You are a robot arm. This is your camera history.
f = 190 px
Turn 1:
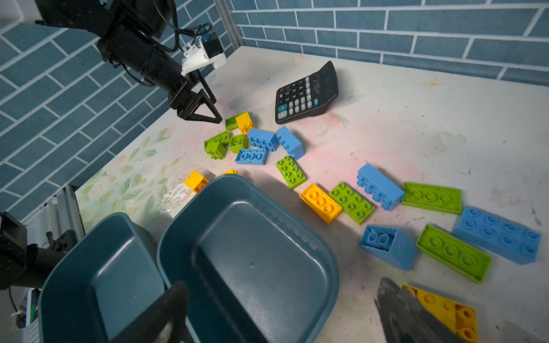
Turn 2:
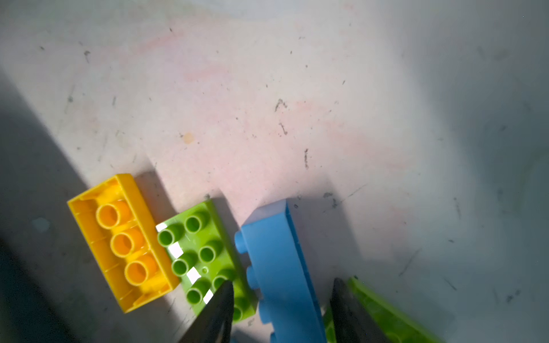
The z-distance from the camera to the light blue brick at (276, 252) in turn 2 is 3 inches.
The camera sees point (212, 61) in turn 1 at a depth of 14 inches.
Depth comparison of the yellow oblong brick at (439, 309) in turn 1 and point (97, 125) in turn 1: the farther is point (97, 125) in turn 1.
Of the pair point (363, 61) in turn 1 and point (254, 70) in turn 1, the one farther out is point (254, 70) in turn 1.
